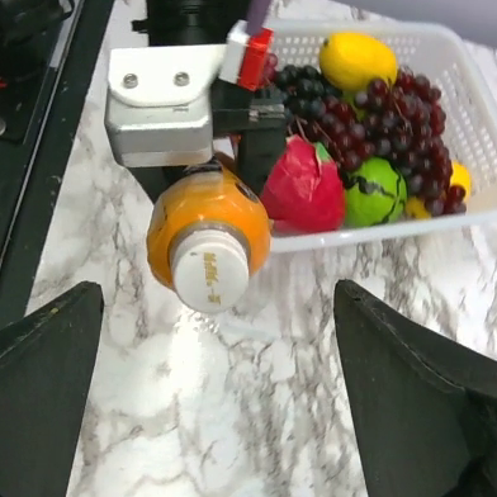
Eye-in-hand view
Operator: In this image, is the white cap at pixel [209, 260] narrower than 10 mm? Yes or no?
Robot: No.
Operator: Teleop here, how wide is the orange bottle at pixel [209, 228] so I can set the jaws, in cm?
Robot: 5.8 cm.
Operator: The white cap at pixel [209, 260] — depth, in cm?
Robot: 19.2 cm.
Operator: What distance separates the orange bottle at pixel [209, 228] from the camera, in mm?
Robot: 203 mm.
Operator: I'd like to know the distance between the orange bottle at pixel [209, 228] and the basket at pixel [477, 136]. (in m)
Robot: 0.508 m.
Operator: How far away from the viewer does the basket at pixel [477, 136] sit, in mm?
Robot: 597 mm.
